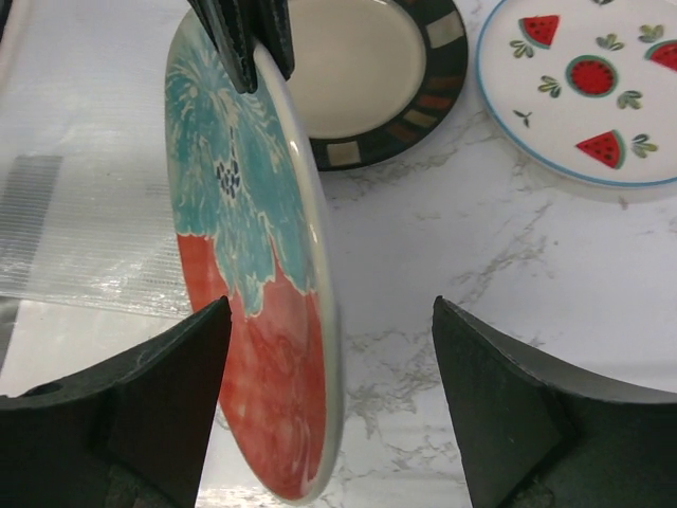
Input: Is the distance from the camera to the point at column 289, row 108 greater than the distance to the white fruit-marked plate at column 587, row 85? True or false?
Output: false
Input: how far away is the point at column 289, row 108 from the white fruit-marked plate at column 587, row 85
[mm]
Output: About 330mm apart.
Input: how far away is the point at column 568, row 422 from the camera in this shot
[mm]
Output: 64mm from the camera.
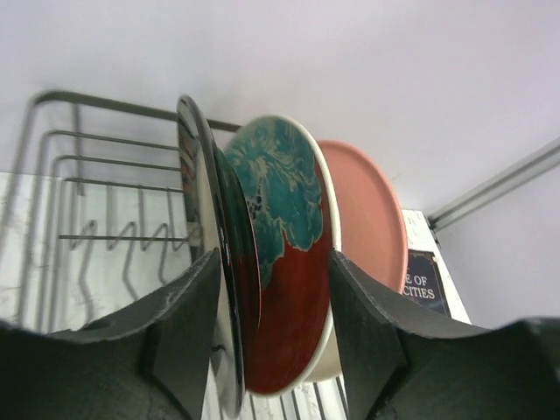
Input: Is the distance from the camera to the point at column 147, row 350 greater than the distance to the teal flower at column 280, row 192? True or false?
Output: false
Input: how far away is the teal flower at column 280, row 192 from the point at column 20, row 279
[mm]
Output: About 236mm apart.
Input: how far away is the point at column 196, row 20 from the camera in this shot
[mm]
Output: 240mm from the camera.
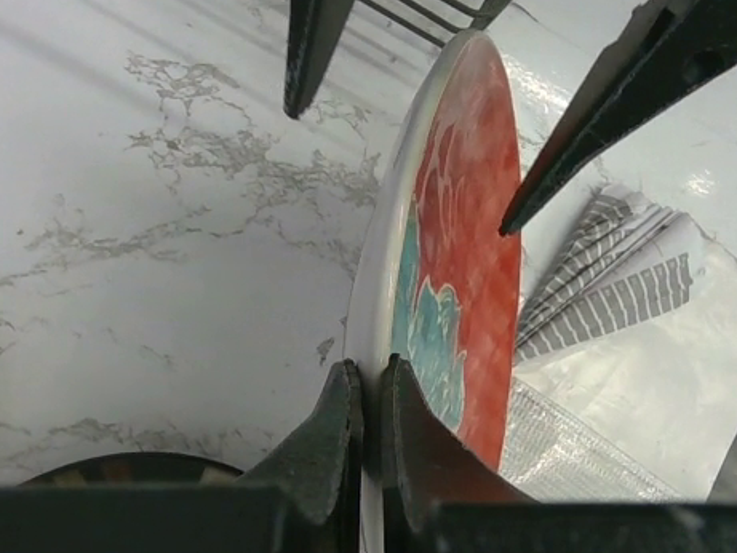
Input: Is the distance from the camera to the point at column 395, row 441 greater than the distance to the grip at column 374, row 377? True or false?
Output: false
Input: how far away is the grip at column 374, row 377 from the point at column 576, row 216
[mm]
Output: About 273mm apart.
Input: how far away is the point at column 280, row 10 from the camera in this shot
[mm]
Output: 367mm from the camera.
